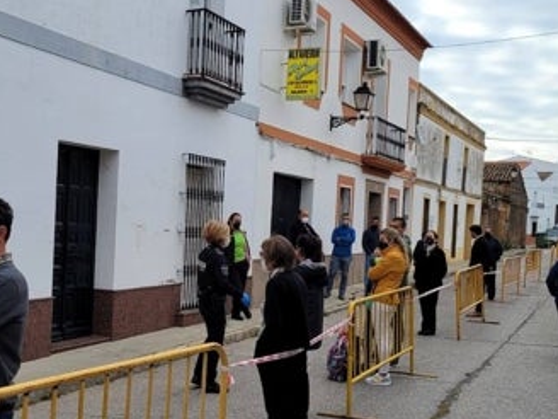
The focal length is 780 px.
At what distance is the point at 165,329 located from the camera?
10521 mm

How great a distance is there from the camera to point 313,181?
1606cm

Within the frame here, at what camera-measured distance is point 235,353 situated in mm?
9710

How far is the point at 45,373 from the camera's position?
7.44m

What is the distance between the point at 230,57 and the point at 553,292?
559cm

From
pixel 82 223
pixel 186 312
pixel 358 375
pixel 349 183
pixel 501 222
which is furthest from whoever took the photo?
pixel 501 222

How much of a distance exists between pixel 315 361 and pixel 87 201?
3311 millimetres

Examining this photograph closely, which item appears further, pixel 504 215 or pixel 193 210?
pixel 504 215

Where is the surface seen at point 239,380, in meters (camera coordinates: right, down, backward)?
(-0.42, 1.76, -8.10)

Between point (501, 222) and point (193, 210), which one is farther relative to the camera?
point (501, 222)

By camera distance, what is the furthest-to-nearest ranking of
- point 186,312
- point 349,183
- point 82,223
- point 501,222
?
point 501,222, point 349,183, point 186,312, point 82,223

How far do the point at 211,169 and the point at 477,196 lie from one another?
79.7 feet

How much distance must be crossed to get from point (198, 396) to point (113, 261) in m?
2.69

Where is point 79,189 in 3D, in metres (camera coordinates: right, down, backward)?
(-2.37, -0.23, -9.09)

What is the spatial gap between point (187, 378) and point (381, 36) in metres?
16.5

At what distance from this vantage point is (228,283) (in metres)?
7.34

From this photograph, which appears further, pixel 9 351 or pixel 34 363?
pixel 34 363

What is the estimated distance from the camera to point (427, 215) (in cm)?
2600

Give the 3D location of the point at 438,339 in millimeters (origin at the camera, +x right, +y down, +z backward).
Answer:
(2247, 1845, -11411)

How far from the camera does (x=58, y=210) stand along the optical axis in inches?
342

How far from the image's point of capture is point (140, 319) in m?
9.99

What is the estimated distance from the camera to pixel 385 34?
20314 millimetres

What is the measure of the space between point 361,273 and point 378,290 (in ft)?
33.0
